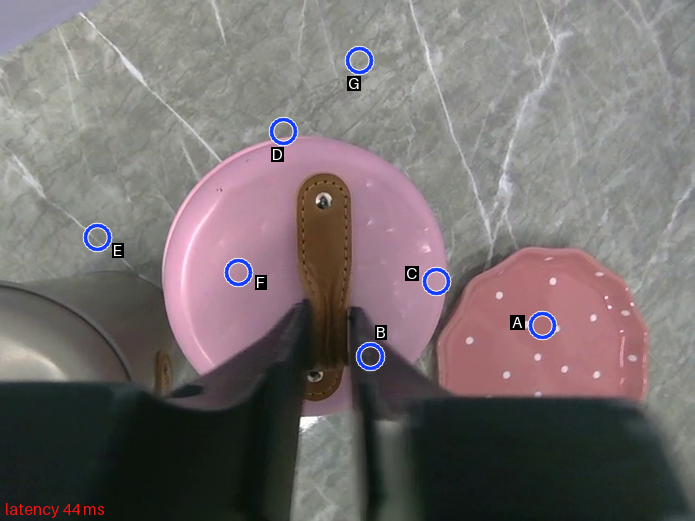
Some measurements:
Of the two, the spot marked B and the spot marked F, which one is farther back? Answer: the spot marked F
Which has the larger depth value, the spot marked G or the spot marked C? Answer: the spot marked G
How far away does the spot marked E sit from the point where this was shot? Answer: about 288 mm
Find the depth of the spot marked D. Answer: about 314 mm
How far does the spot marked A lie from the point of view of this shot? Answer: about 354 mm
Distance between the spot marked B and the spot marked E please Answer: about 263 mm
